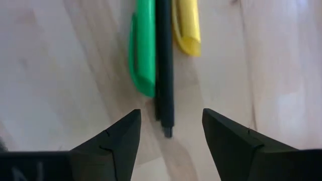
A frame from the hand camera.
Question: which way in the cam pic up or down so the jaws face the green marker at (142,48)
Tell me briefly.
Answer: Direction: up.

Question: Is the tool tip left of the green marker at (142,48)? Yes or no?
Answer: No.

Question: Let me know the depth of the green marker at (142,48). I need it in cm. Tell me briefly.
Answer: Looks like 9.9 centimetres.

